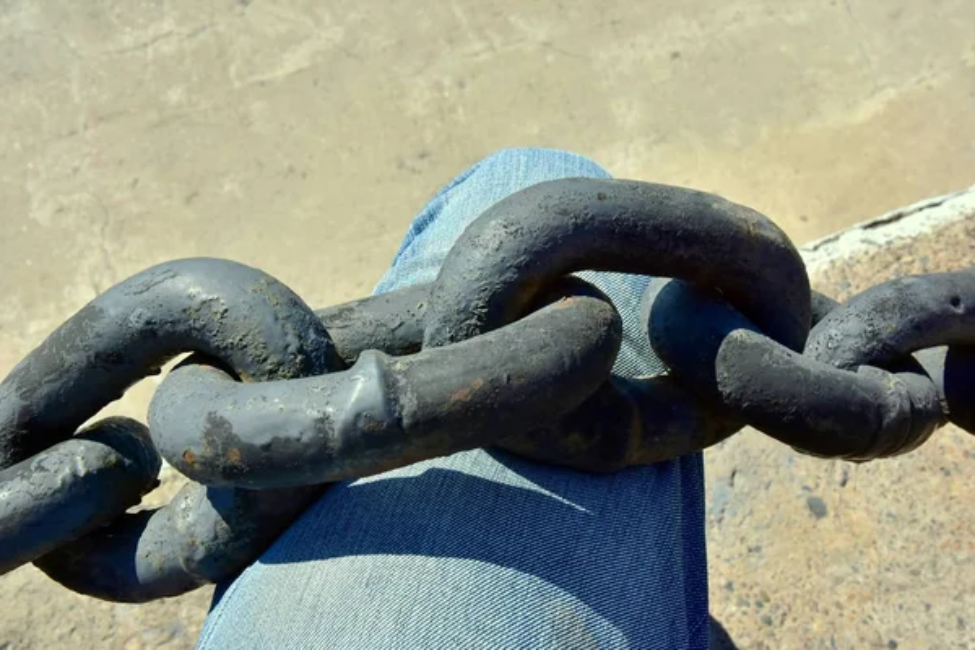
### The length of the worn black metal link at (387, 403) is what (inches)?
That's around 6.9 inches.

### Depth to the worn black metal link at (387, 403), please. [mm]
Roughly 573 millimetres.

